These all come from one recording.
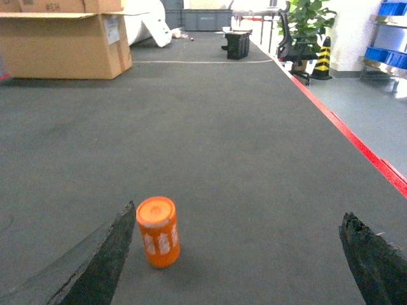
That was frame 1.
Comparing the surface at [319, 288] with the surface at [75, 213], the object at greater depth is the surface at [75, 213].
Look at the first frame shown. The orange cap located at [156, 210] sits 301 millimeters from the camera.
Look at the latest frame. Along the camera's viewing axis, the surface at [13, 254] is 346 millimeters out.
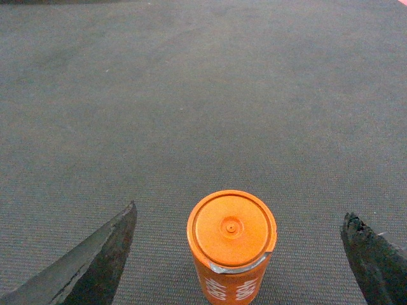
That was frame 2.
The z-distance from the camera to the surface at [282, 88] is 371 millimeters.
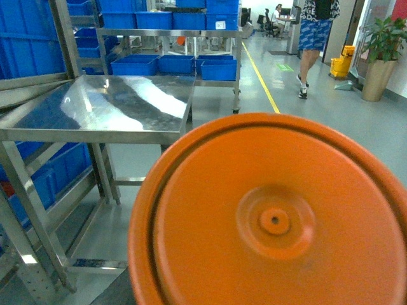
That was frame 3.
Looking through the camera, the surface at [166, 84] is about 1086 millimeters away.
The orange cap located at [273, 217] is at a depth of 90 millimeters.
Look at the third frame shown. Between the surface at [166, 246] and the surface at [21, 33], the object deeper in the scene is the surface at [21, 33].
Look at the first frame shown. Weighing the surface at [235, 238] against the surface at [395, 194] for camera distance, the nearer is the surface at [235, 238].
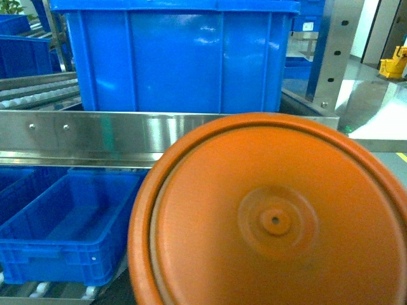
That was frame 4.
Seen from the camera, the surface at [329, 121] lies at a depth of 408 millimeters.
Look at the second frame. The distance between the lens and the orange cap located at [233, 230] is 123 millimeters.
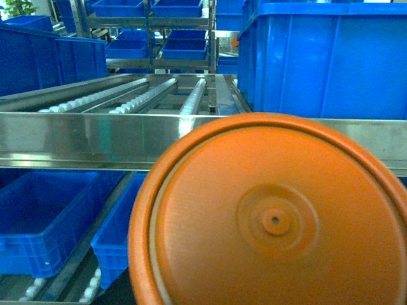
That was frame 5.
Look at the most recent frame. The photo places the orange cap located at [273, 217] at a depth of 90 millimeters.
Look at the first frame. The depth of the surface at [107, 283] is 80 millimeters.
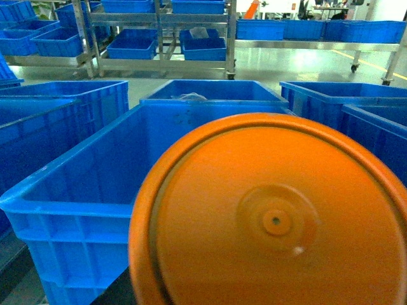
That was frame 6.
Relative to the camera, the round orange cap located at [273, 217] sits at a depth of 92 millimeters.
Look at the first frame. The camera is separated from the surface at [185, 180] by 487 millimeters.
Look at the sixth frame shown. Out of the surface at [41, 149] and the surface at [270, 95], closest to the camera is the surface at [41, 149].
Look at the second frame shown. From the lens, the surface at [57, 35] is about 581 millimeters away.
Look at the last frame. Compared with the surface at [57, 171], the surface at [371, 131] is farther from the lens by 226 millimeters.
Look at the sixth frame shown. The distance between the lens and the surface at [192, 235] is 91 millimeters.
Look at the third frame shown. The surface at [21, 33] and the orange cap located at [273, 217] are 1204 millimeters apart.
